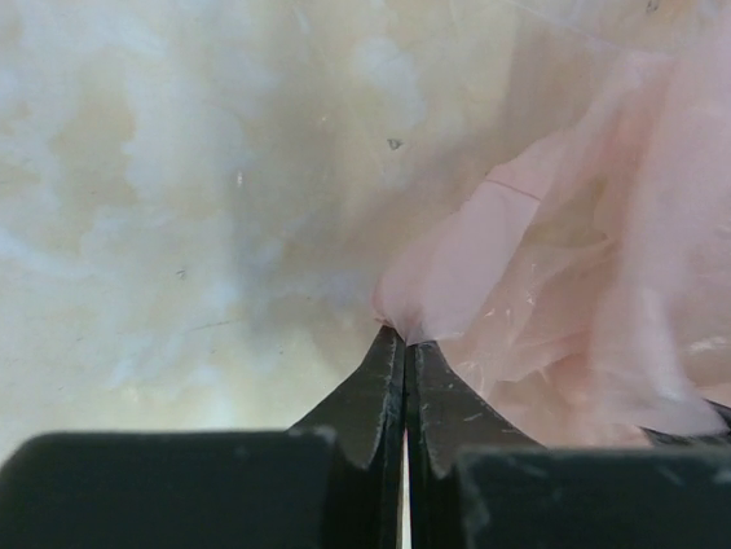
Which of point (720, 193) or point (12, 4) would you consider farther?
point (720, 193)

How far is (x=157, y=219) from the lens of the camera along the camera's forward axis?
132 mm

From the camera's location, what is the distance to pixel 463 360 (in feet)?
0.61

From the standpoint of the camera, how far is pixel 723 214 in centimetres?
22.2

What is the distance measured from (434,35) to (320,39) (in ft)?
0.10

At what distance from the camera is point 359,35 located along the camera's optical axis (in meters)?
0.14

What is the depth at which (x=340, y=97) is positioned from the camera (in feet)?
0.46

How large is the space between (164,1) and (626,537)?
0.412 feet

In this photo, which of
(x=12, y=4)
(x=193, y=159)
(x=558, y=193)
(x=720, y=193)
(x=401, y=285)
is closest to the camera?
(x=12, y=4)

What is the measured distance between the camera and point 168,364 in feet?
0.47

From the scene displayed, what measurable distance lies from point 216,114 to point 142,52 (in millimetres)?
19

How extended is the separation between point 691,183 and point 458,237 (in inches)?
4.50

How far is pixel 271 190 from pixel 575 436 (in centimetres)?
15.3

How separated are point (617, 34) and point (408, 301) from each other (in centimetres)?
10.9

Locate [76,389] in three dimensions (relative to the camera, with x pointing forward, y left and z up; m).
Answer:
(0.137, 0.068, -0.027)

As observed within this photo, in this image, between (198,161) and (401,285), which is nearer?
(198,161)

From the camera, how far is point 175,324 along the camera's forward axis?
14.2cm

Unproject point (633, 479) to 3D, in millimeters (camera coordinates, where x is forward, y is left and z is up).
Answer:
(33, -16, -13)

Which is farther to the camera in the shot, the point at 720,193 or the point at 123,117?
the point at 720,193

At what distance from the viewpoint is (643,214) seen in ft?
0.68

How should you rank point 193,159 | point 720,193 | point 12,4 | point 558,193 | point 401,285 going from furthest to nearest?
point 720,193 → point 558,193 → point 401,285 → point 193,159 → point 12,4

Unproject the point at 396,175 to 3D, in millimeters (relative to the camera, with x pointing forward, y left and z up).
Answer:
(154, -9, 27)

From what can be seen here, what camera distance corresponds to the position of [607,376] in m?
0.20
